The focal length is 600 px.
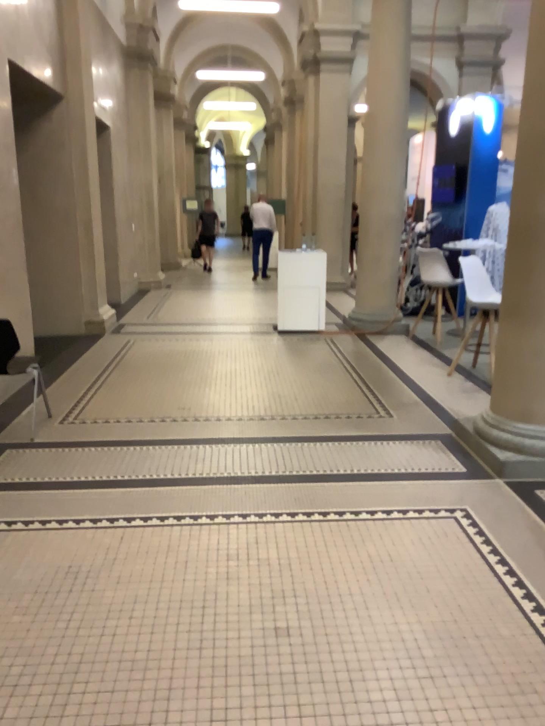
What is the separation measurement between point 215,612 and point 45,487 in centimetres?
141

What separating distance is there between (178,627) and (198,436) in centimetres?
180

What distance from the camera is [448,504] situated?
9.85ft

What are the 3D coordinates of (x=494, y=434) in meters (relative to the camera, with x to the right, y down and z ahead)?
(1.30, 0.46, 3.49)

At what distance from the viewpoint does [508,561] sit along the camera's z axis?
8.23 feet

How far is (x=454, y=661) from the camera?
1.98 m

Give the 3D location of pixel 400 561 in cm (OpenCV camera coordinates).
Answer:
(54, 87, 253)

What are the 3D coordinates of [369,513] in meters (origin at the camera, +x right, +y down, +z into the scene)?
(0.48, 0.78, 2.94)

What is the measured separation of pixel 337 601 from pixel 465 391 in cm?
283

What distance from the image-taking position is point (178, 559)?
2541mm

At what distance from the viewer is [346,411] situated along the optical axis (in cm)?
434

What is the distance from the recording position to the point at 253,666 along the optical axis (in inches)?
76.9

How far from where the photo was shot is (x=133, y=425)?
404cm

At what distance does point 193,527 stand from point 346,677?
109 centimetres

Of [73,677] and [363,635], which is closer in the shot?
[73,677]

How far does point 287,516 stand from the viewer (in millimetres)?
2914

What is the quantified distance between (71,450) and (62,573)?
1.29 m

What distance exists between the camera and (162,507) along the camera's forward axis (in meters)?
2.98

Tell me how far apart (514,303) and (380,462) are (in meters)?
1.17
